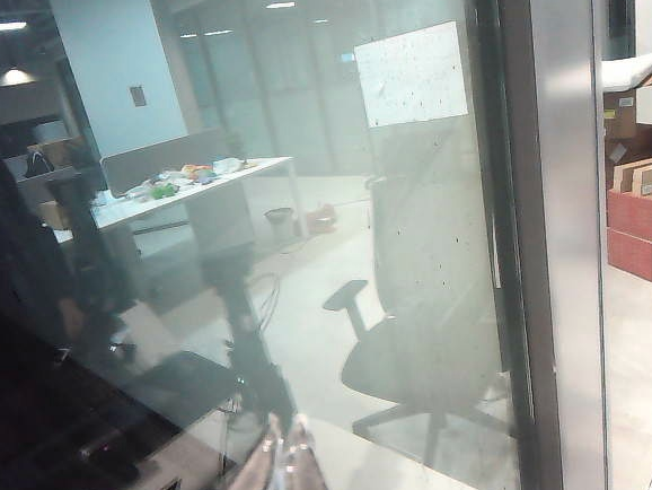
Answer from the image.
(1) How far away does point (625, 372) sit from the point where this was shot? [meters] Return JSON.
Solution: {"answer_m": 2.152}
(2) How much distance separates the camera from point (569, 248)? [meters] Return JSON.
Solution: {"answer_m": 0.801}
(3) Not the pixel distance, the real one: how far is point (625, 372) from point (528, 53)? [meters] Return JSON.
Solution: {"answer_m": 1.962}
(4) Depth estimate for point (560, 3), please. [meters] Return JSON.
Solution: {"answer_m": 0.686}
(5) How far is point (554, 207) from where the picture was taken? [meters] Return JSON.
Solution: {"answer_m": 0.746}
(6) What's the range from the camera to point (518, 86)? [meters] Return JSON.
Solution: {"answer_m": 0.678}
